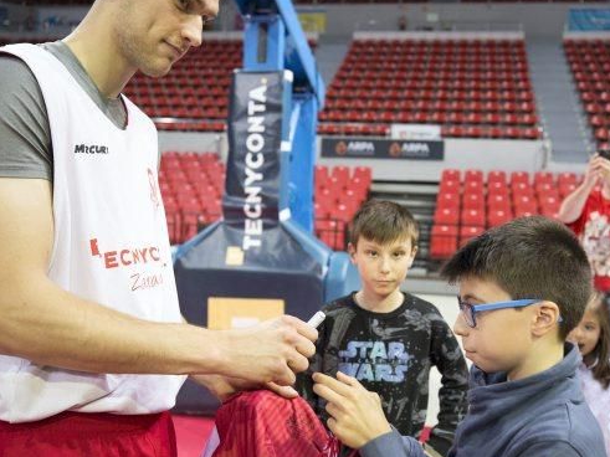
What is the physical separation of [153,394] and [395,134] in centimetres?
1190

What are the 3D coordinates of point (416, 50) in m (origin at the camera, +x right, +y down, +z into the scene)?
(2.92, -4.66, 17.04)

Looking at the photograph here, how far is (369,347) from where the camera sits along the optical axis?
2.44 m

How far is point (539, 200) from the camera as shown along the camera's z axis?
10.3 m

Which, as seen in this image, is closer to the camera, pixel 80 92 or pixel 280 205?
pixel 80 92

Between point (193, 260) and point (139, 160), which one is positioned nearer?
point (139, 160)

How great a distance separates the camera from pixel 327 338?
2482 mm

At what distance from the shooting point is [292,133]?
505 centimetres

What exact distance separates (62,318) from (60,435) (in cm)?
29

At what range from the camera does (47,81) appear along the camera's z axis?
1115 mm

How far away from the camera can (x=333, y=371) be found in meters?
2.42

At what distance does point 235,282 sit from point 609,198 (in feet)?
7.64

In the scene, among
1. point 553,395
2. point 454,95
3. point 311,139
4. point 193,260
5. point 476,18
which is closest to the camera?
point 553,395

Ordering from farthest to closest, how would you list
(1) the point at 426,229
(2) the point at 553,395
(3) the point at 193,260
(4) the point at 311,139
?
(1) the point at 426,229, (4) the point at 311,139, (3) the point at 193,260, (2) the point at 553,395

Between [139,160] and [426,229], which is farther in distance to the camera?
[426,229]

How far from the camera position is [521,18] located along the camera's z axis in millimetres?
18145

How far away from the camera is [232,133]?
424 cm

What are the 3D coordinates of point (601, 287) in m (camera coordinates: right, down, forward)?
(1.72, 0.34, 3.75)

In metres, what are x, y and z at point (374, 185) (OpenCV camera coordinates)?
(1.30, -0.80, 12.28)

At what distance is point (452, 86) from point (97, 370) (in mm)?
14699

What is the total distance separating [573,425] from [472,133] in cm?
1197

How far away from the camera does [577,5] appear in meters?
17.4

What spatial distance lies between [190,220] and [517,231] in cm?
933
